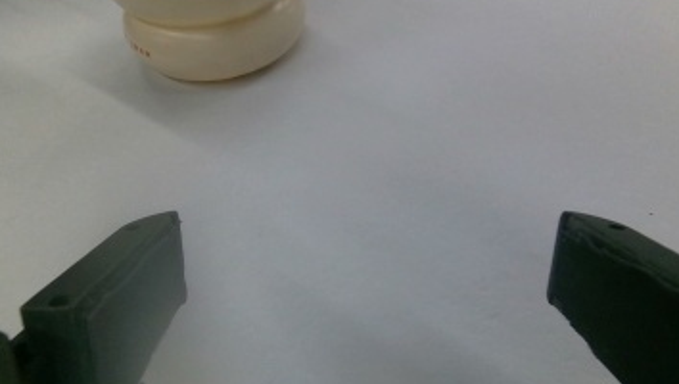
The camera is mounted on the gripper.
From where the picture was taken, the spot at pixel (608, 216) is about 16 centimetres away.
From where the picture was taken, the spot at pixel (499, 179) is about 18 centimetres away.
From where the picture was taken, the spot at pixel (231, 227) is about 16 centimetres away.
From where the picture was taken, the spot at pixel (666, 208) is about 16 centimetres away.
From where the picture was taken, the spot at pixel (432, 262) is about 15 centimetres away.
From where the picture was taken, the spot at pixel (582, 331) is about 8 centimetres away.
